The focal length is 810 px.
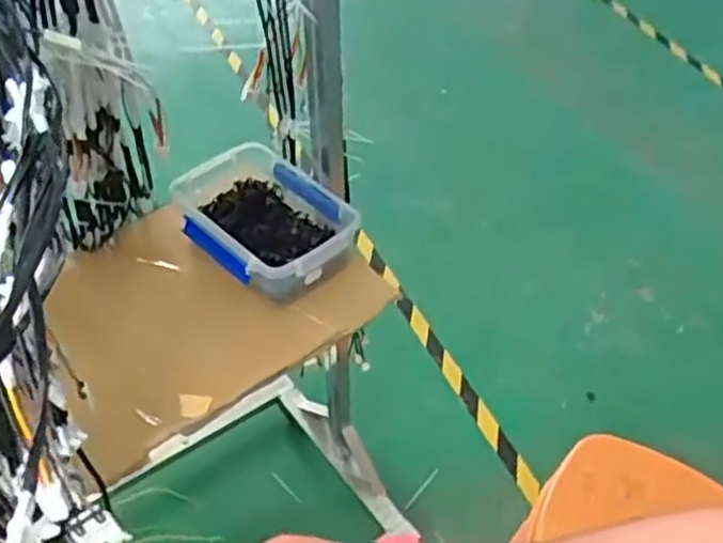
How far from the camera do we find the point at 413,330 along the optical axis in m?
1.91

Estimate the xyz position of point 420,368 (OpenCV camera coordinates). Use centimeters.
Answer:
(13.3, 21.9, 183.2)

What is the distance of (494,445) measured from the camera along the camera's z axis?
1.76 meters

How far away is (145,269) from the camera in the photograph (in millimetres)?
1131

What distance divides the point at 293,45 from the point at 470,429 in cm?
100.1

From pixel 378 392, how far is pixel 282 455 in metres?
0.24

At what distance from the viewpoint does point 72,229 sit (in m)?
1.12

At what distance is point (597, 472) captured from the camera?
122.7 centimetres

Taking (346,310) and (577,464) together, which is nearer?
(346,310)

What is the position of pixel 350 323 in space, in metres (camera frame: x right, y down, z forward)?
(-0.014, 0.069, 1.076)

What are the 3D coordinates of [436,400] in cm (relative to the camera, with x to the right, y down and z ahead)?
(16.5, 28.5, 179.2)

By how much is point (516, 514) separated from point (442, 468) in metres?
0.18

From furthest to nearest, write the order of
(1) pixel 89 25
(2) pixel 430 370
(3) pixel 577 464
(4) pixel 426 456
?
(2) pixel 430 370, (4) pixel 426 456, (3) pixel 577 464, (1) pixel 89 25

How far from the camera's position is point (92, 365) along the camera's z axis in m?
1.08

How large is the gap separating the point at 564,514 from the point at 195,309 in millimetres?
634

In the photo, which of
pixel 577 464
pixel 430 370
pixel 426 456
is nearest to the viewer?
pixel 577 464

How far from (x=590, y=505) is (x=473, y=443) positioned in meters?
0.53

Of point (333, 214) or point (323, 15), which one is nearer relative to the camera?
point (323, 15)

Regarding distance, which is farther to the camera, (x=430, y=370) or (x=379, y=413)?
(x=430, y=370)

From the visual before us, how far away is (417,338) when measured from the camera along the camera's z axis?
1892mm

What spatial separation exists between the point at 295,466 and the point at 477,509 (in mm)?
386

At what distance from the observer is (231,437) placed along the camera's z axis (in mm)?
1712

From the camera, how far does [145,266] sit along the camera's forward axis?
1131 millimetres
